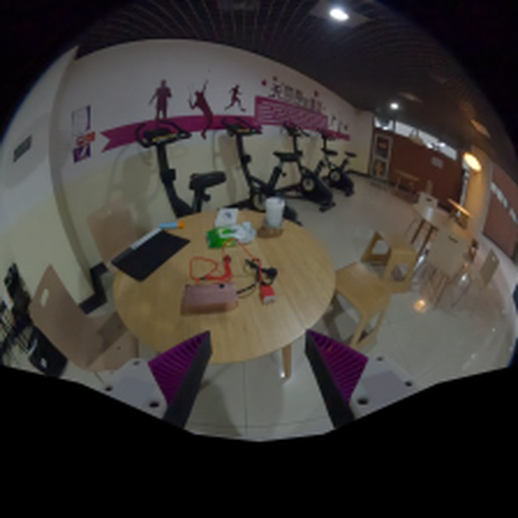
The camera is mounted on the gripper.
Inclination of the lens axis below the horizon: 37 degrees
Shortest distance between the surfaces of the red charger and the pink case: 8 centimetres
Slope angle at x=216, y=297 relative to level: 2 degrees
